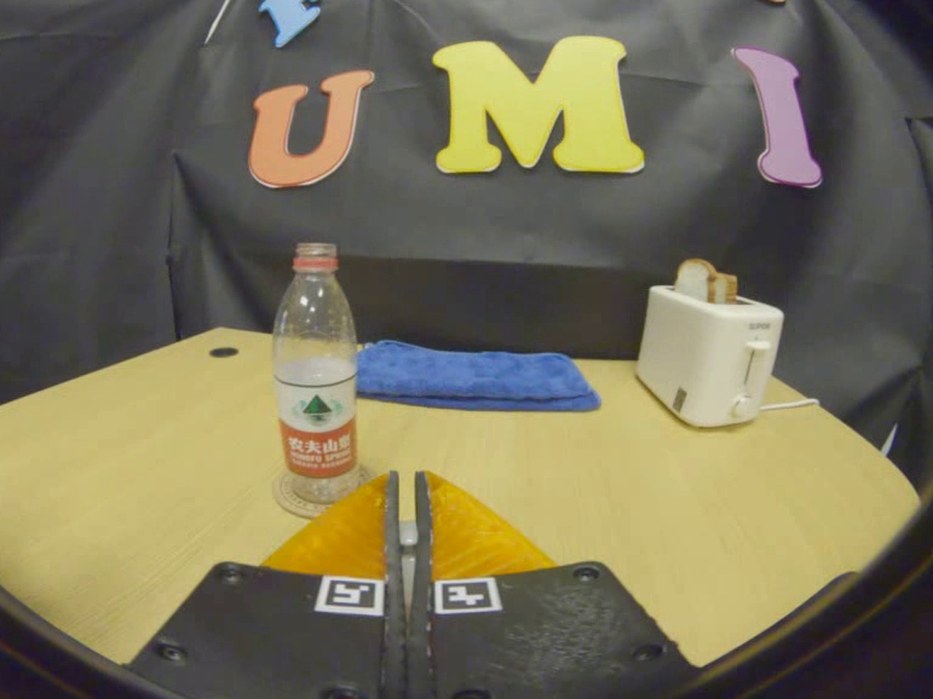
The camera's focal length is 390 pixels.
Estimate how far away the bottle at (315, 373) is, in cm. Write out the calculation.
Real size: about 5.6 cm
Edges: (275, 374), (355, 373)
Apparent size = sqrt((355 - 275)^2 + (374 - 373)^2) = 80 px
Depth = focal length * real size / apparent size = 390 * 5.6 / 80 = 27.3 cm
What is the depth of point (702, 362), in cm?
34.9
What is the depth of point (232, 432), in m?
0.389
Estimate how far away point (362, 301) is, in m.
0.723
